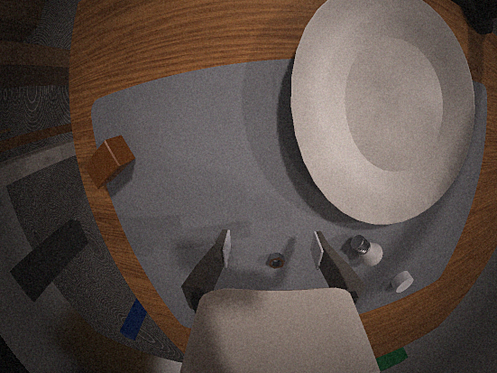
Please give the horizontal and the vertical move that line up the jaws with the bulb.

right 10.3 centimetres; down 3.8 centimetres

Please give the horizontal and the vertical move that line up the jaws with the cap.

right 20.2 centimetres; down 13.1 centimetres

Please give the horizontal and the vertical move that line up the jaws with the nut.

right 0.8 centimetres; down 6.0 centimetres

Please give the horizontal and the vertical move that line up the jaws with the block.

left 14.0 centimetres; up 6.3 centimetres

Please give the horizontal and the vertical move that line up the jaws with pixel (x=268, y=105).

left 0.2 centimetres; up 10.2 centimetres

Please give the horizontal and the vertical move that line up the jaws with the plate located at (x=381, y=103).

right 10.0 centimetres; up 10.9 centimetres

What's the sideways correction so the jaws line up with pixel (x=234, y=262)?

left 3.8 centimetres

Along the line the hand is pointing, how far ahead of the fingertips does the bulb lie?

roughly 1.7 centimetres

